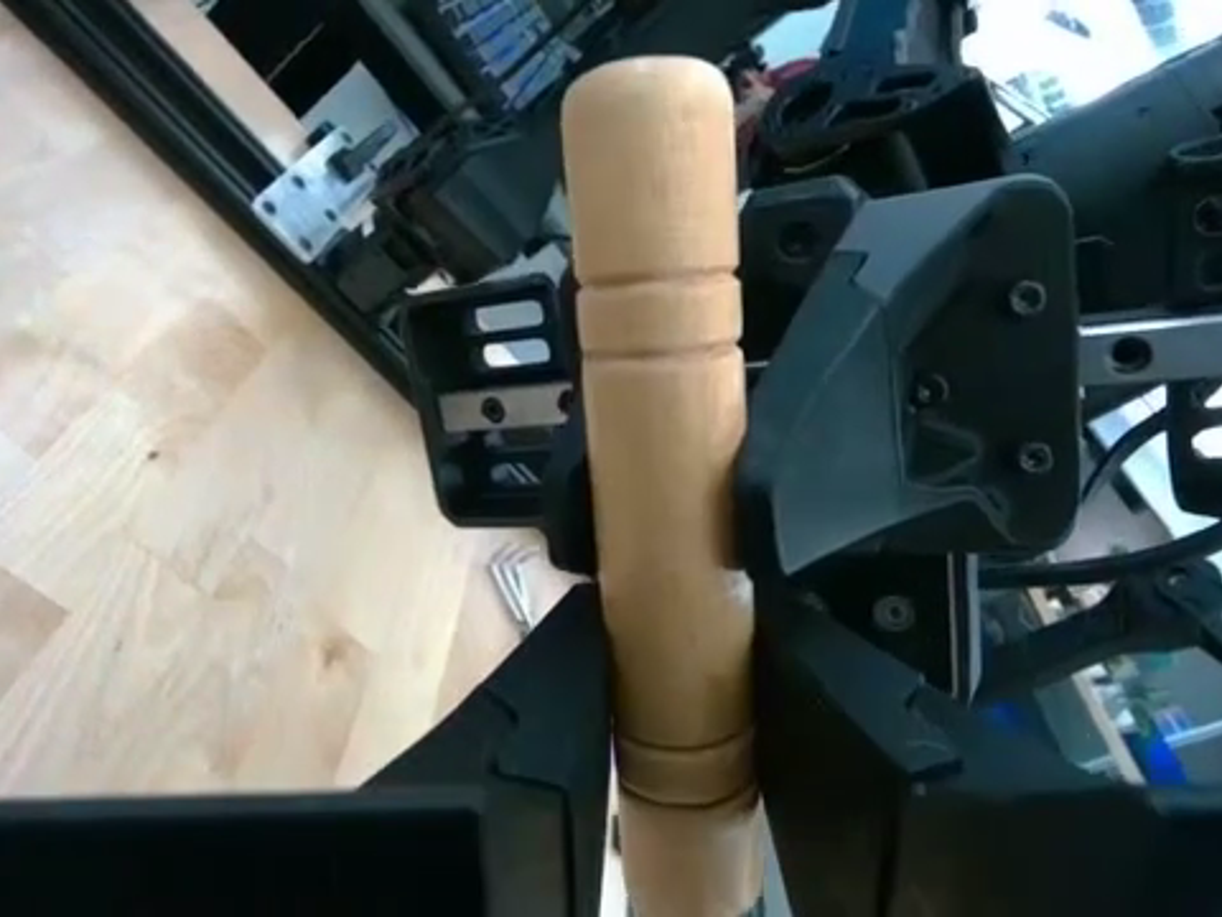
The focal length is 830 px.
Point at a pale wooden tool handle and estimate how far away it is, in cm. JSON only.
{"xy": [650, 169], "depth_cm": 7.8}
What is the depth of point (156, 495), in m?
0.381
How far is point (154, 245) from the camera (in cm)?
45.6
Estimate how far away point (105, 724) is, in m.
0.313
